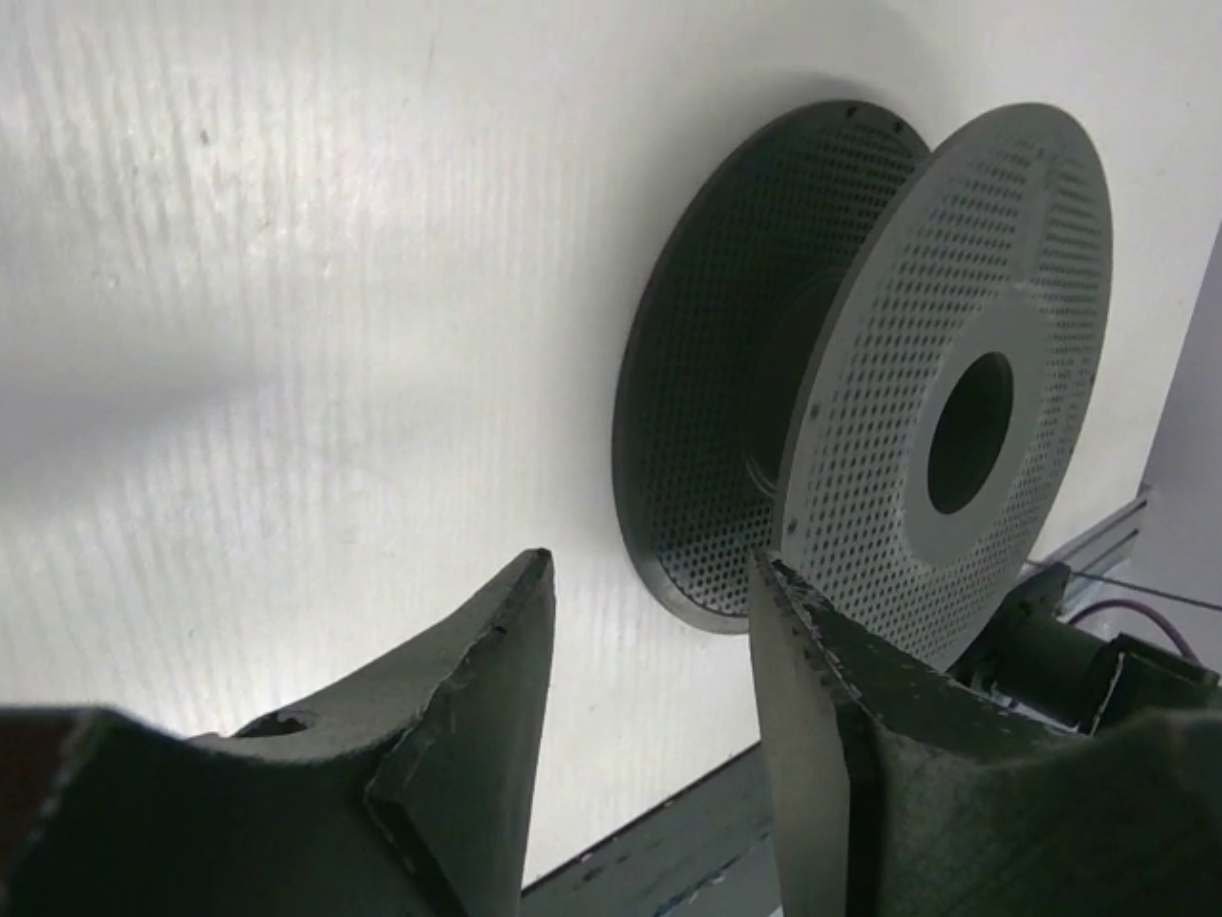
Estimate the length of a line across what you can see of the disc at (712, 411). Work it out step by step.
Real size ≈ 16.5 cm
Edges: (646, 584), (831, 104)
Size in pixels = √((831 − 646)² + (584 − 104)²) = 514 px
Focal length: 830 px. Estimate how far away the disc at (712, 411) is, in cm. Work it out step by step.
Distance = focal length × real size / size in pixels = 830 × 16.5 / 514 = 26.6 cm
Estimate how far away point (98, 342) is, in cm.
14.8
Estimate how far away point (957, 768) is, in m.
0.04
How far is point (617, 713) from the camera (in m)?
0.29
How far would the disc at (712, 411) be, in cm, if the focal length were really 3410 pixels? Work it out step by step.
Distance = focal length × real size / size in pixels = 3410 × 16.5 / 514 = 109.5 cm
